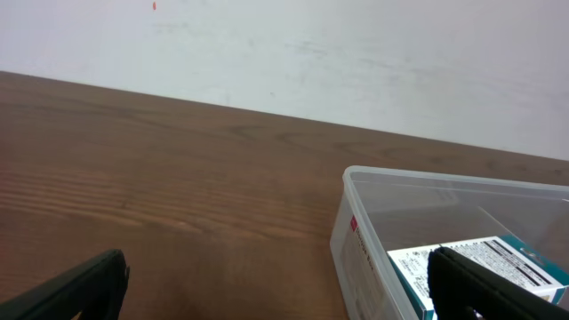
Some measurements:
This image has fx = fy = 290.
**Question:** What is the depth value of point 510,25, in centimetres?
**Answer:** 53.1

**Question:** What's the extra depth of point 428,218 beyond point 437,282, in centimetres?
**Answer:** 26.4

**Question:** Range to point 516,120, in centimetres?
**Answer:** 63.9

